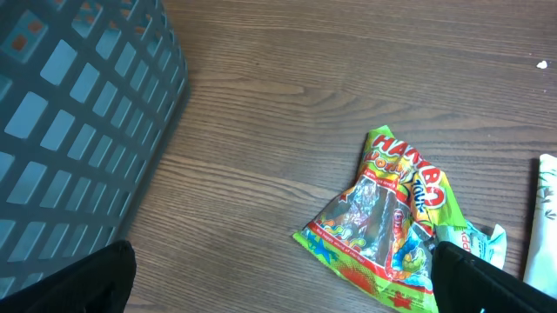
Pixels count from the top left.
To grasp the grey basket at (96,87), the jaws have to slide left.
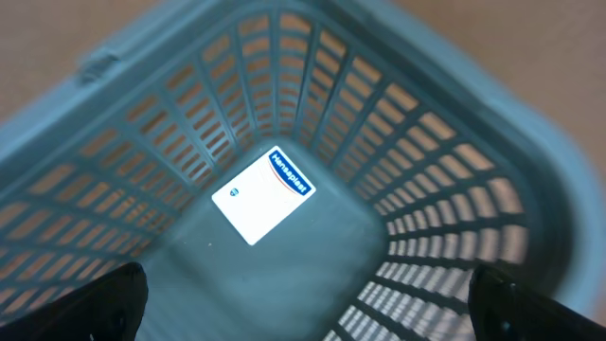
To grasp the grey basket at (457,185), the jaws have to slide right.
